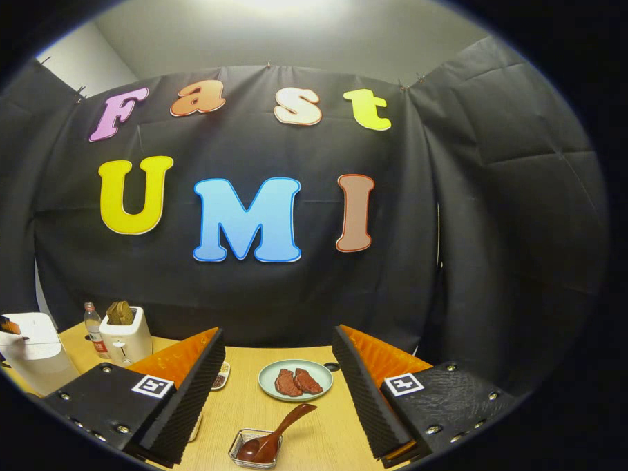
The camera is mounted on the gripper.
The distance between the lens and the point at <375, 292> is 31 inches.
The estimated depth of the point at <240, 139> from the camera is 27 inches.
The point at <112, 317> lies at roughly 15 inches from the camera.
